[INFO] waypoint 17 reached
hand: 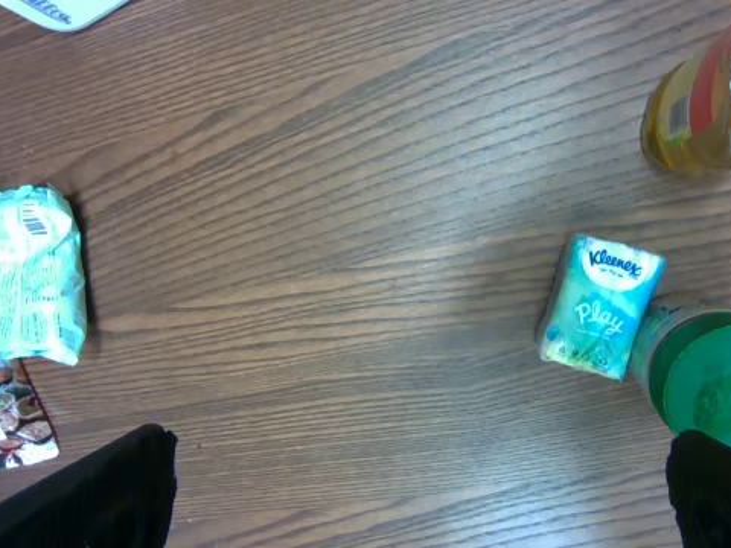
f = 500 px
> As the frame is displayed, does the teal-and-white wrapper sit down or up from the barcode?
down
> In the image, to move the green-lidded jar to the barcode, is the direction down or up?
up
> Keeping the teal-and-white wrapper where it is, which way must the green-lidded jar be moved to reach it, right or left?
left
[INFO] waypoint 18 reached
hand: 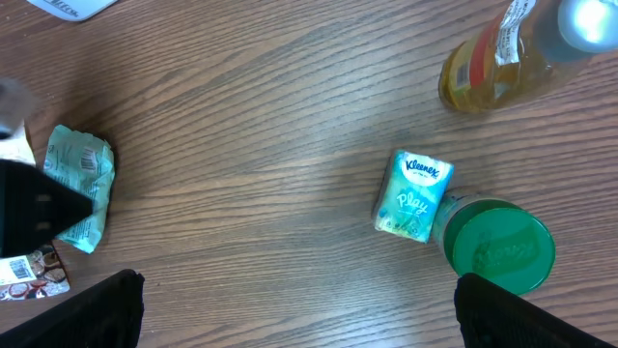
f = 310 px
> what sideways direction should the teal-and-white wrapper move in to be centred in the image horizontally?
right
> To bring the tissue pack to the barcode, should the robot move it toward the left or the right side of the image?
left
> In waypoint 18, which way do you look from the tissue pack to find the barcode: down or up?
down
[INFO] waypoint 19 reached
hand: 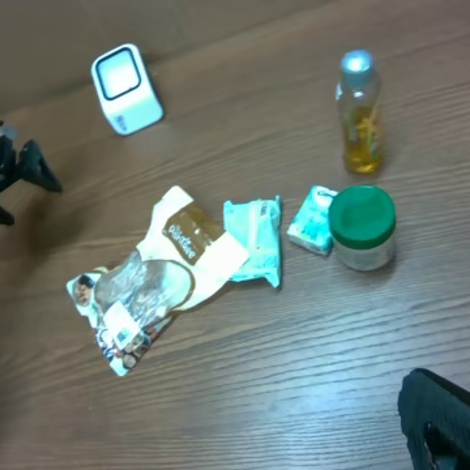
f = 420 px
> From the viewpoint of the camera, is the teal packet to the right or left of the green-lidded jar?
left
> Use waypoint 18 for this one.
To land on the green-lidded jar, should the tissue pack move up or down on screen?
down
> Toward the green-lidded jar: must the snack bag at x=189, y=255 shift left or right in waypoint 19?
right
